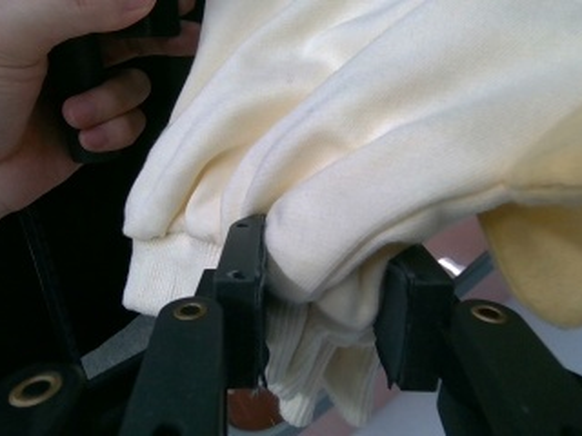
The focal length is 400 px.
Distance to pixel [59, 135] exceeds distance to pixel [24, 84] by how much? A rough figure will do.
Roughly 38 mm farther from the camera.
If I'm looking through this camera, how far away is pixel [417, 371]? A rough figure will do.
It's roughly 78 mm from the lens.
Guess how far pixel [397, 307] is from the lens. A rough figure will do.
Its depth is about 80 mm.
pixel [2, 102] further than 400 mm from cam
no
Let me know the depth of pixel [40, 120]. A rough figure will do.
Roughly 184 mm from the viewpoint.
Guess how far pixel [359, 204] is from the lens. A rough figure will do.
Depth: 82 mm.
